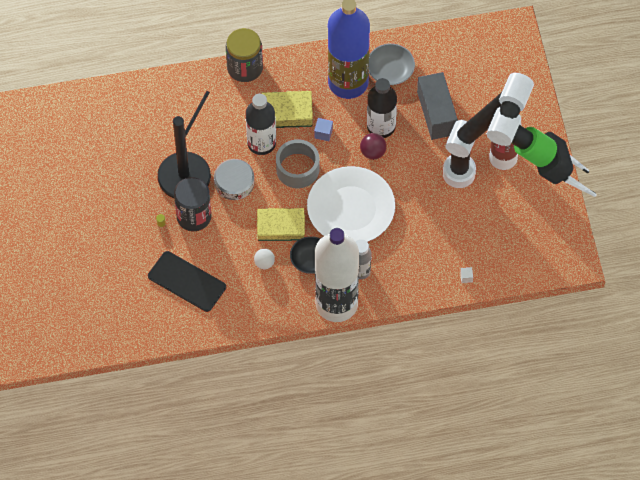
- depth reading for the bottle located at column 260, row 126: 18 feet
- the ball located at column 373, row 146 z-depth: 18 feet
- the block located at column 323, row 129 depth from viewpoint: 18 feet
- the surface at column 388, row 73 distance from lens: 19 feet
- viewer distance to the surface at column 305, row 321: 18 feet
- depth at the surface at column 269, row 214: 18 feet
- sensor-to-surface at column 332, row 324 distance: 18 feet
